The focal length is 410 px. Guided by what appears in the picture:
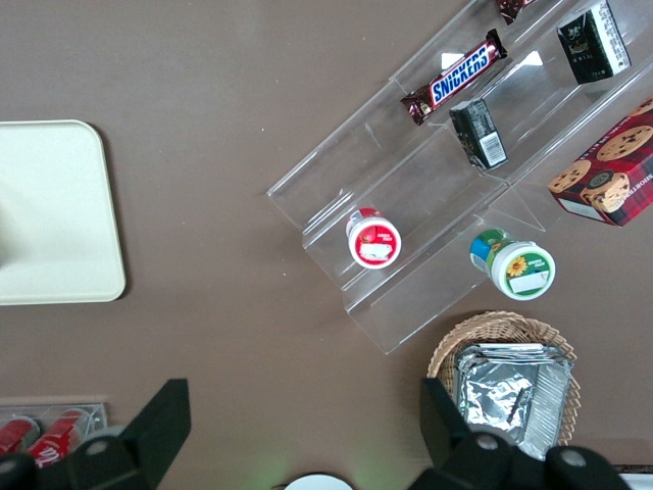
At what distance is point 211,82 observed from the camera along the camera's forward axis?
1.701 feet

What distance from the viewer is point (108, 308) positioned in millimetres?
599

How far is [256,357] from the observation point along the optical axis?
2.053 feet

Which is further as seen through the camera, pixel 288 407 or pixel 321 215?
pixel 288 407

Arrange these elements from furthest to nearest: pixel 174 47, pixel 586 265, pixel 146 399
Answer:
1. pixel 146 399
2. pixel 586 265
3. pixel 174 47

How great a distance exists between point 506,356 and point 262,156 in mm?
438

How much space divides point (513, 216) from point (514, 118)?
0.134m

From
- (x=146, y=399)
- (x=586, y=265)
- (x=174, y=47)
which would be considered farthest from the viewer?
(x=146, y=399)

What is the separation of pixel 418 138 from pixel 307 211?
0.182 meters

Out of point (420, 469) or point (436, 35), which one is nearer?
point (436, 35)

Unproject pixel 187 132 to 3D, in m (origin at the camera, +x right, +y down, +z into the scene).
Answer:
(-0.191, -0.144, 0.534)

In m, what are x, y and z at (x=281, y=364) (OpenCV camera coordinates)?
(-0.080, 0.192, 0.630)

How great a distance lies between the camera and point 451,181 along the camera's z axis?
1.862 feet

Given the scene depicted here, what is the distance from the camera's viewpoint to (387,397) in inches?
25.68

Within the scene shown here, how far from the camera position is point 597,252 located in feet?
1.963

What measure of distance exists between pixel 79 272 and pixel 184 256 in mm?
149

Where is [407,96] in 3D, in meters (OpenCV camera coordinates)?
(0.090, -0.175, 0.487)

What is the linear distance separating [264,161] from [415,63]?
233 millimetres

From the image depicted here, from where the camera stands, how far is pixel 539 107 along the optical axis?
53.8 centimetres

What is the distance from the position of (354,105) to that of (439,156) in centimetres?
13.5

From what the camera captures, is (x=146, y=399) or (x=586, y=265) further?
(x=146, y=399)

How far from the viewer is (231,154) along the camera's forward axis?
544 mm

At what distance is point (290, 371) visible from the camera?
633 mm
